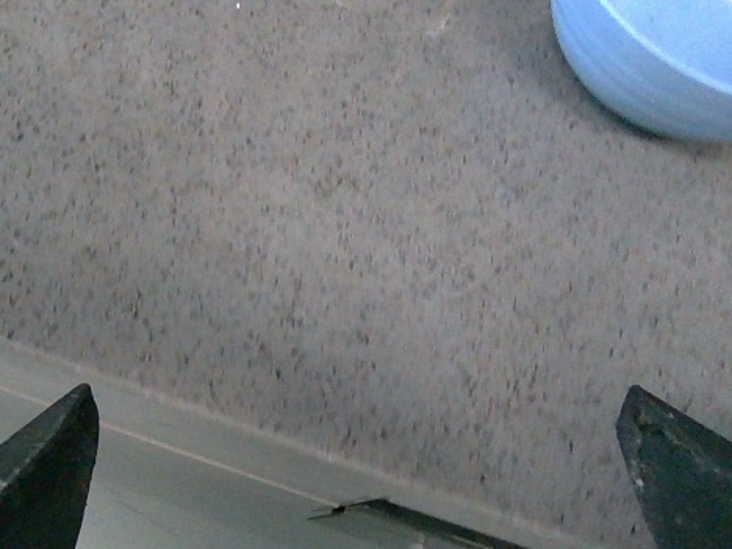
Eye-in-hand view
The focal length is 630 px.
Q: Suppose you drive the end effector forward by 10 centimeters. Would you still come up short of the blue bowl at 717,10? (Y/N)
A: Y
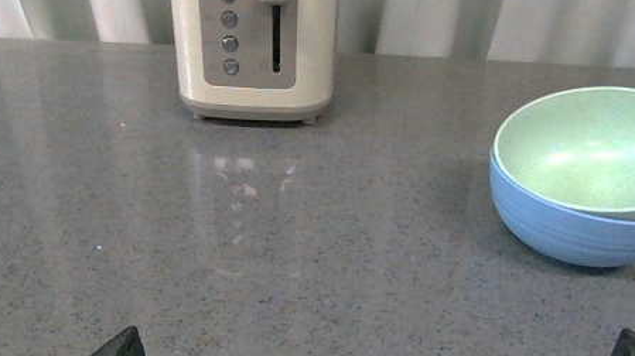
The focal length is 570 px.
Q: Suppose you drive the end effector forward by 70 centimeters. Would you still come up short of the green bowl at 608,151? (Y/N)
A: N
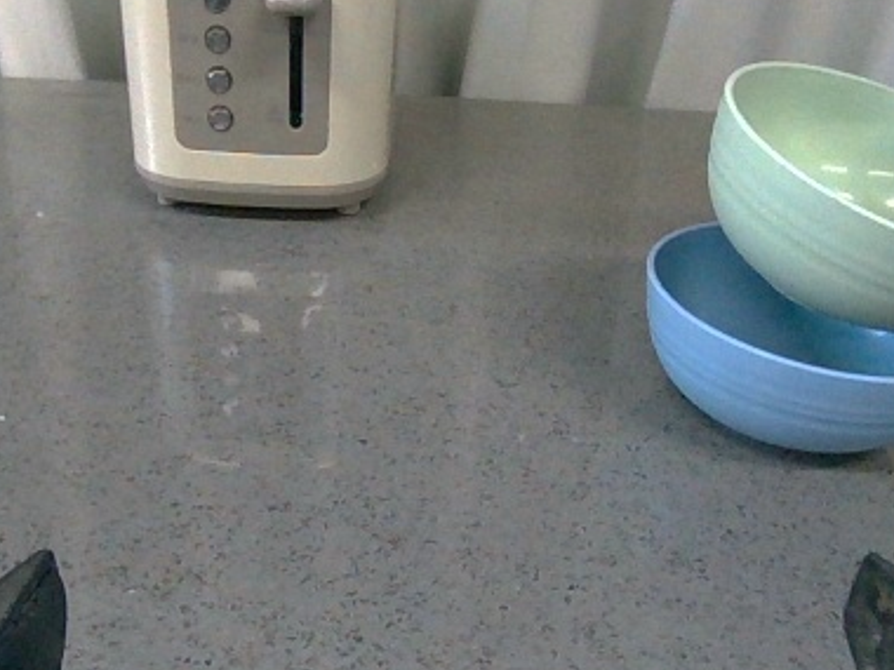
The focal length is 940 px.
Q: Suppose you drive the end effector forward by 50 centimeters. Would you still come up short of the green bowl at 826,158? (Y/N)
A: N
